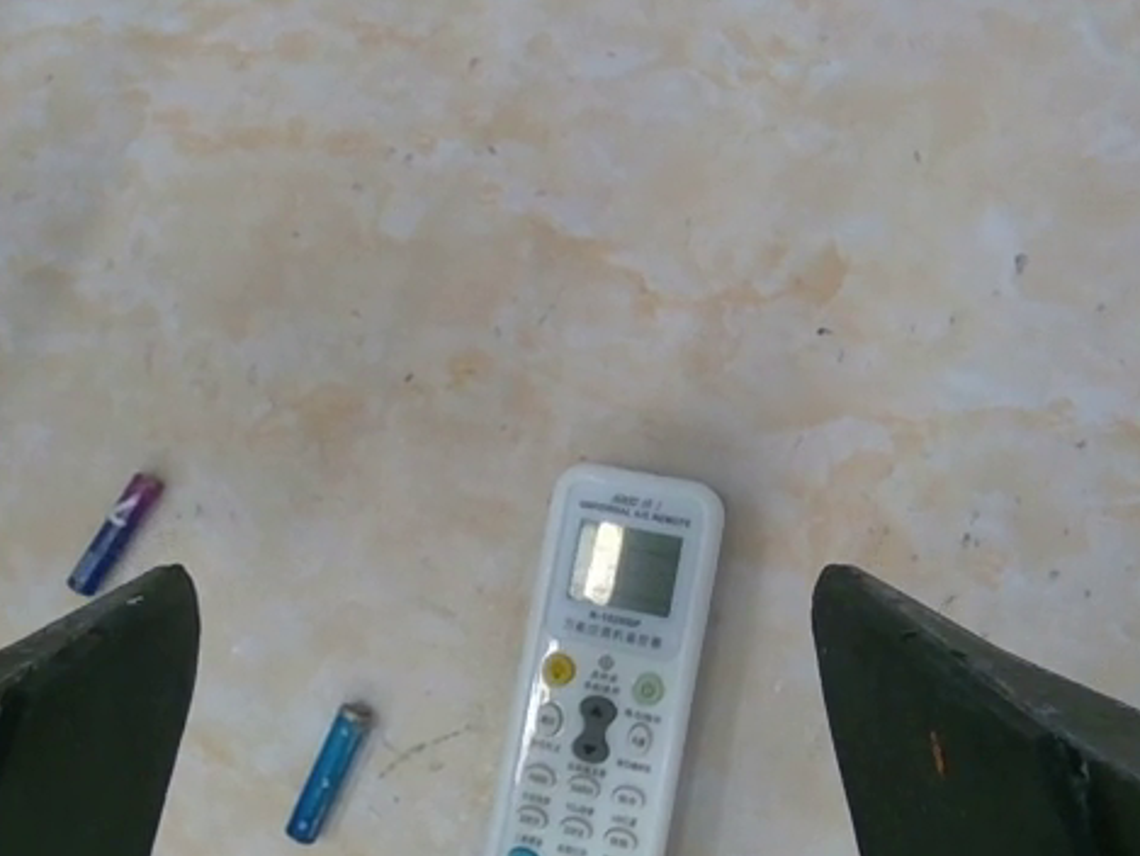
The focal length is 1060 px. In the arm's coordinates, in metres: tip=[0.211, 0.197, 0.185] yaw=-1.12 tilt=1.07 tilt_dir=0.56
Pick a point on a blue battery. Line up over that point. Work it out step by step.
Blue battery: at (348, 723)
Spot straight below the gripper: (618, 612)
Gap right in the image ≈ -0.083 m
Gap up in the image ≈ -0.032 m
Image right, in the arm's axes = (cos(yaw), sin(yaw)) = (cos(-1.12), sin(-1.12)) = (0.436, -0.900)
Image up, in the arm's axes = (-sin(yaw), cos(yaw)) = (0.900, 0.436)
Move = gap right * image right + gap up * image up = -0.083 * (0.436, -0.900) + (-0.032) * (0.900, 0.436) = (-0.065, 0.061) m
New position = tip + move = (0.211, 0.197) + (-0.065, 0.061) = (0.146, 0.258) m
Distance to move = sqrt((-0.065)^2 + 0.061^2) = 0.089 m
Lined up before the move (within 0.02 m)? 0.089 >= 0.02, so no
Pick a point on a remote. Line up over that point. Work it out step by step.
Remote: at (635, 526)
Spot straight below the gripper: (618, 612)
Gap right in the image ≈ 0.005 m
Gap up in the image ≈ 0.024 m
Image right, in the arm's axes = (cos(yaw), sin(yaw)) = (cos(-1.12), sin(-1.12)) = (0.436, -0.900)
Image up, in the arm's axes = (-sin(yaw), cos(yaw)) = (0.900, 0.436)
Move = gap right * image right + gap up * image up = 0.005 * (0.436, -0.900) + 0.024 * (0.900, 0.436) = (0.024, 0.006) m
New position = tip + move = (0.211, 0.197) + (0.024, 0.006) = (0.235, 0.203) m
Distance to move = sqrt(0.024^2 + 0.006^2) = 0.025 m
Lined up before the move (within 0.02 m)? 0.025 >= 0.02, so no
